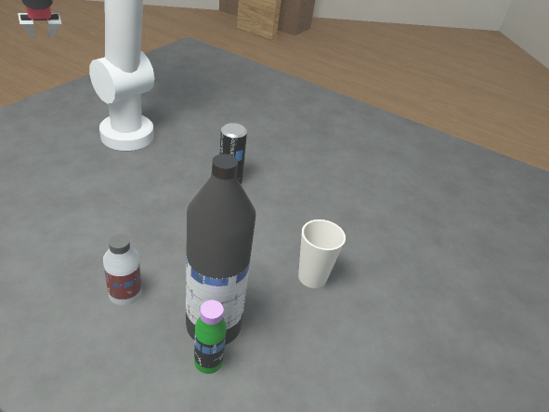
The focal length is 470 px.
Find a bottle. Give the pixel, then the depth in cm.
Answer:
(210, 338), 62.8 cm

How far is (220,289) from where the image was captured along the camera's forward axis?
633 millimetres

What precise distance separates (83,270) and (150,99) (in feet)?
2.049

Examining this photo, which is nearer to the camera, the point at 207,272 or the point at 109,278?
the point at 207,272

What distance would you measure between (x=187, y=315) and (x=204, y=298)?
83mm

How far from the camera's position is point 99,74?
98.4 cm

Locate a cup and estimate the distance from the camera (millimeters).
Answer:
[318, 258], 774 millimeters

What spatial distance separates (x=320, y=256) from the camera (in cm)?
77.0

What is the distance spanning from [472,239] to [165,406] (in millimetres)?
687

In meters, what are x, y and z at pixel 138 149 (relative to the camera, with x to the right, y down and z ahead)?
(-0.313, -0.131, 1.087)

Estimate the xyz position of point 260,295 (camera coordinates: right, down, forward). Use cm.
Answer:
(-2.4, 15.2, 80.6)

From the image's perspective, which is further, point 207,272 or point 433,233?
point 433,233

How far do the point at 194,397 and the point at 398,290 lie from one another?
40.5 centimetres

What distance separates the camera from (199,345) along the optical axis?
2.116ft

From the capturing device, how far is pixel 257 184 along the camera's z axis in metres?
1.043

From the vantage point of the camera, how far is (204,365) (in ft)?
2.195

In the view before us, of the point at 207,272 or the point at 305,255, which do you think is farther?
the point at 305,255

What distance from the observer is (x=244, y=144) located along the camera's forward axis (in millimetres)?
964

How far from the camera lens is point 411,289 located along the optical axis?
2.822 ft
